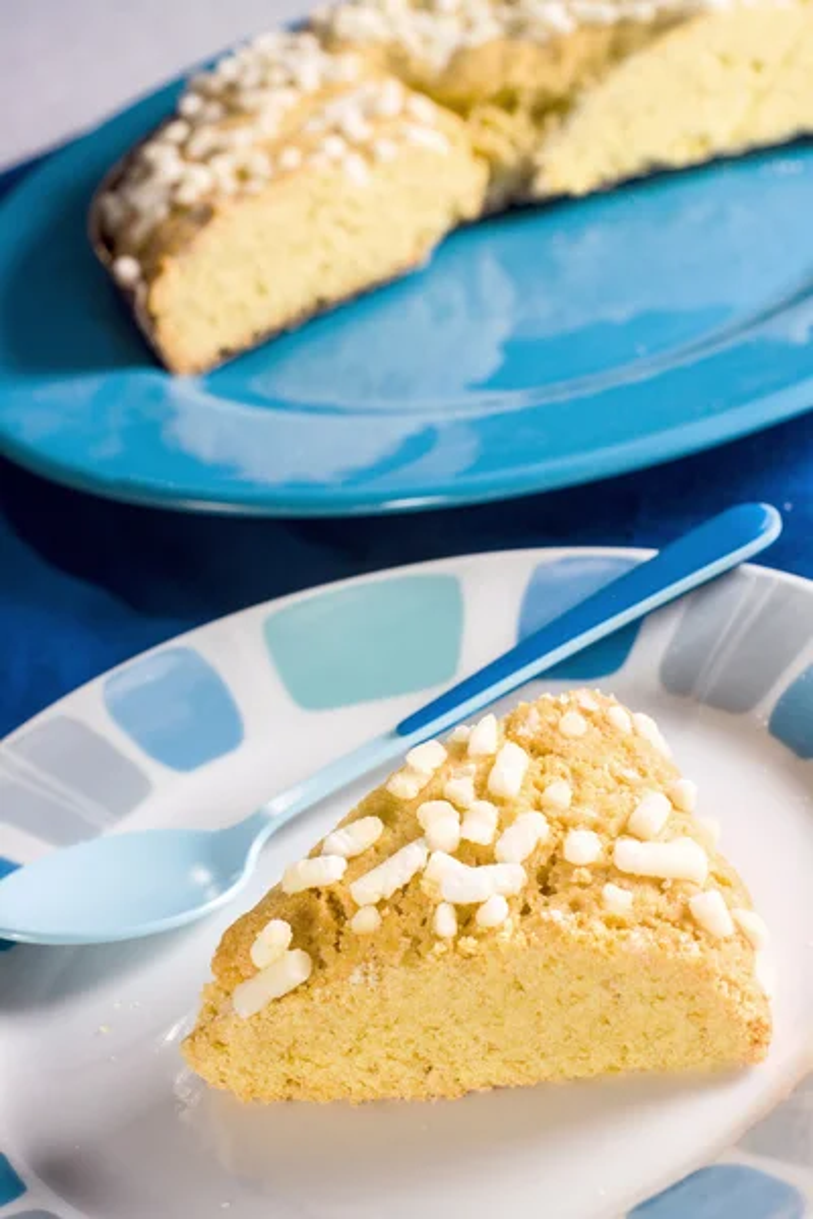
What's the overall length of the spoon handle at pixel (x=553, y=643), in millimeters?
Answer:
108 mm.
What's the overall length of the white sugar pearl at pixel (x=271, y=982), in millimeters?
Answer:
14 mm.
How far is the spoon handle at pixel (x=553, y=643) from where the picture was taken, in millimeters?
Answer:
405 mm.
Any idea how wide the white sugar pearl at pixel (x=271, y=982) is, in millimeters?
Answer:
5 mm.
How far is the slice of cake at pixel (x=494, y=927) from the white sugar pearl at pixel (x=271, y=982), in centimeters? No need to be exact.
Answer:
4 cm.
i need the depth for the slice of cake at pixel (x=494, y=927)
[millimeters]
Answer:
342 mm.
